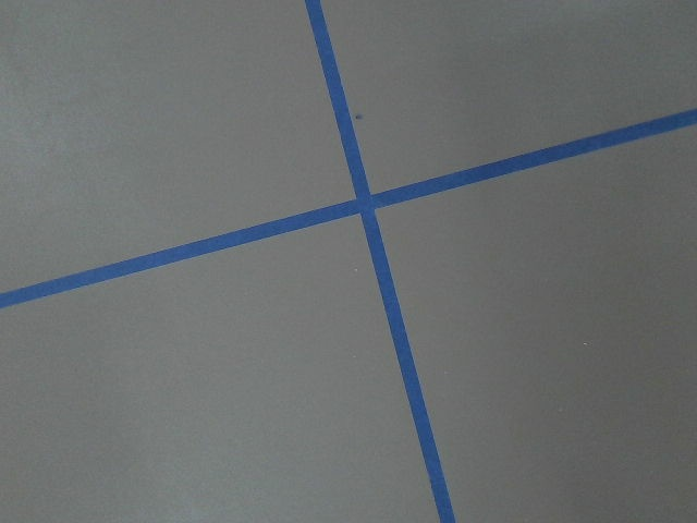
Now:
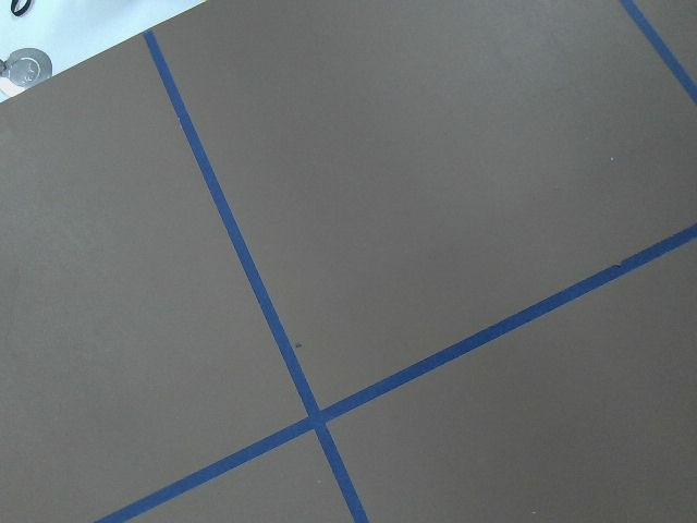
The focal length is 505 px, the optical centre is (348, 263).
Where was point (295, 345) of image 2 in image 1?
[355, 117]
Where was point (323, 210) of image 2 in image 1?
out of view
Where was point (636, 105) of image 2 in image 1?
out of view
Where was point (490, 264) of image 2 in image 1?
[605, 65]
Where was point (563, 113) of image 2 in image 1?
out of view
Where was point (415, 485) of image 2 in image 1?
[460, 291]
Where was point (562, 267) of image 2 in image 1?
[687, 85]
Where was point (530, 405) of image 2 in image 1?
[608, 232]
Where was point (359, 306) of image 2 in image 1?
[439, 86]
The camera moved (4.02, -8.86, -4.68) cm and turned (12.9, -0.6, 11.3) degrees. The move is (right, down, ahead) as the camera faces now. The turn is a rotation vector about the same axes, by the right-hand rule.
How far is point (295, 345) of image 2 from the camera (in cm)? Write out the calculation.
In image 1: (355, 117)
Lens distortion: small
Corrected for the turn = (355, 117) rotated by (-12.9, 0.6, -11.3) degrees = (343, 235)
Shift in y = 235 − 345 = -110 px
Pixels from centre = 235 − 263 = -28 px
Depth = (focal length × move down − pixels from centre × move ahead) / shift = (505 × (-8.86) − (-28) × (-4.68)) / (-110) = (-4474.3 − 131.04) / (-110) = -4605.34 / (-110) = 41.9 cm
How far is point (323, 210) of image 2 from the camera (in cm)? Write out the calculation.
In image 1: out of view, so can't triangulate
Depth ≈ 43.9 cm
